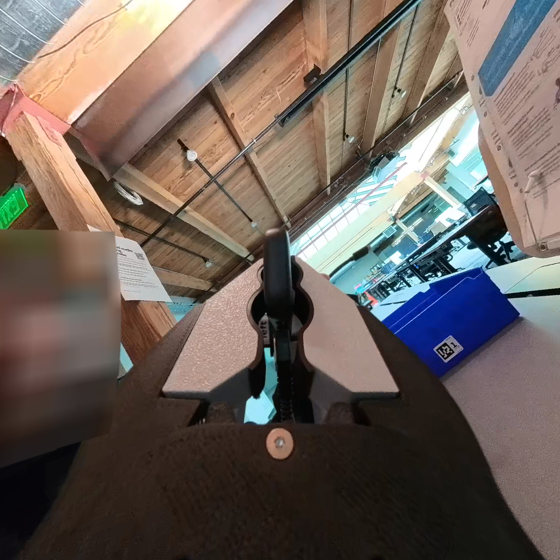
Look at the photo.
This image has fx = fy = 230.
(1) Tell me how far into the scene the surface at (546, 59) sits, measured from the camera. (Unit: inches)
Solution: 9.9 in.
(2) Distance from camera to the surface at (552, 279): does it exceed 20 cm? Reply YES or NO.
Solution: YES.
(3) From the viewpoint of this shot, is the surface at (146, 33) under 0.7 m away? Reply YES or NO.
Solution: NO.
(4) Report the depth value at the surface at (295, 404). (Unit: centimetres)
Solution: 12.3 cm.
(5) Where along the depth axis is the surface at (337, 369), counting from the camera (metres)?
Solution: 0.069 m.
